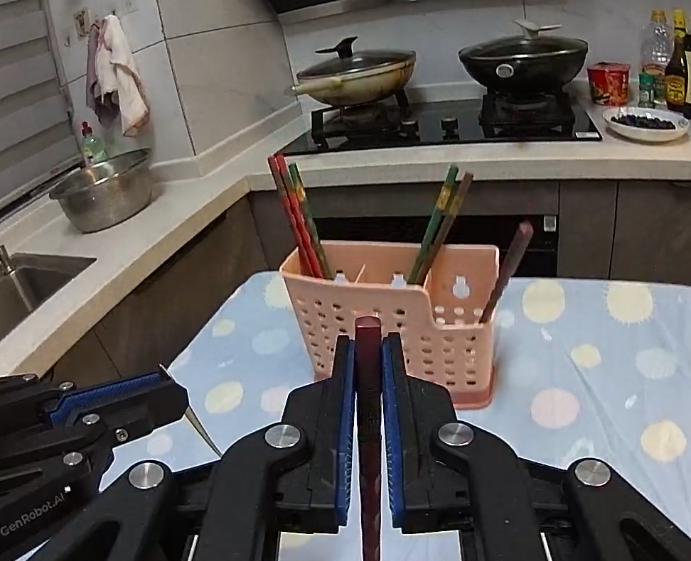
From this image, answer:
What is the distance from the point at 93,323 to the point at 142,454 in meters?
0.30

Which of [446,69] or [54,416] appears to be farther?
[446,69]

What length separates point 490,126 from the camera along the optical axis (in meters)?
0.93

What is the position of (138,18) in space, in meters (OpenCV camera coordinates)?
(-0.511, -0.613, 0.838)

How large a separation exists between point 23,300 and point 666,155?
1.42 meters

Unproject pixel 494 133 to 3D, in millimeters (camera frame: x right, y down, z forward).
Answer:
(323, -318, 882)

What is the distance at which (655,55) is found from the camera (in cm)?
90.2

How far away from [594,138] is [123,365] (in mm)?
994

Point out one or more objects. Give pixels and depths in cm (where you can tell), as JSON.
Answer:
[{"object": "dark red chopstick", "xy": [370, 510]}, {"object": "sink", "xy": [13, 283], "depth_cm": 82.7}]

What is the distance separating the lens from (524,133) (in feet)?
2.79

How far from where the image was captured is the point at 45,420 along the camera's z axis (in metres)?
0.15

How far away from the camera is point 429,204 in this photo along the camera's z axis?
876 millimetres

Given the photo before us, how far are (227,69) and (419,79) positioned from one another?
1.960ft

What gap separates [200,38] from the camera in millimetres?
964

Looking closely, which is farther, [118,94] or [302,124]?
[302,124]

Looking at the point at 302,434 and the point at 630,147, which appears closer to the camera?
the point at 302,434

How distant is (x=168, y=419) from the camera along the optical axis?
0.17 m

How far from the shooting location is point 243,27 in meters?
1.12
